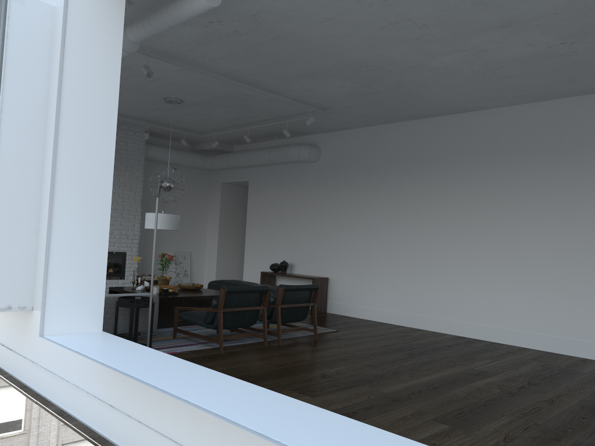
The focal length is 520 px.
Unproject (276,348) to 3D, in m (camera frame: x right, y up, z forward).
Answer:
(-0.24, -1.40, 5.75)

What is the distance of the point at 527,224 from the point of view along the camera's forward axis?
267 inches

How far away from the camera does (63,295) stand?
2956mm

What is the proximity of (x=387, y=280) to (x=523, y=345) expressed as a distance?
225 centimetres

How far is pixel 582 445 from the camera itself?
3.29m

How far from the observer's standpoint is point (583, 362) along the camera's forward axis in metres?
5.96

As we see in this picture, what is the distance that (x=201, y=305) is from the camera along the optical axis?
698 cm

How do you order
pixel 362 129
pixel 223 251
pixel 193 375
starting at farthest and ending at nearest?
1. pixel 223 251
2. pixel 362 129
3. pixel 193 375

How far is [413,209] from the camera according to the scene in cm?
799

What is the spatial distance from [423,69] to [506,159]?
81.4 inches

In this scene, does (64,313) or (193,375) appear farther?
(64,313)

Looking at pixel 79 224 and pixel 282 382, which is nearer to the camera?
pixel 79 224

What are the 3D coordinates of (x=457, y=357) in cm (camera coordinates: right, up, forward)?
(181, -152, 583)

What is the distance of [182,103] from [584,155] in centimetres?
558

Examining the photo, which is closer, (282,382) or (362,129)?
(282,382)

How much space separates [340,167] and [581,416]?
5.89 metres

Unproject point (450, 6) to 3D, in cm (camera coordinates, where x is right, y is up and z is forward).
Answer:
(127, 180, 429)

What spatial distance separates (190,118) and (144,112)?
2.45 feet

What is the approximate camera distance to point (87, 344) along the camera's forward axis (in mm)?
2739

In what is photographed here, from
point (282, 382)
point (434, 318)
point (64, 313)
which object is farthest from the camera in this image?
point (434, 318)

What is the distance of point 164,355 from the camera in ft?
8.48

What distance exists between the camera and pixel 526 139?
22.5 feet

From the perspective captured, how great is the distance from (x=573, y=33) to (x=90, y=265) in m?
4.51
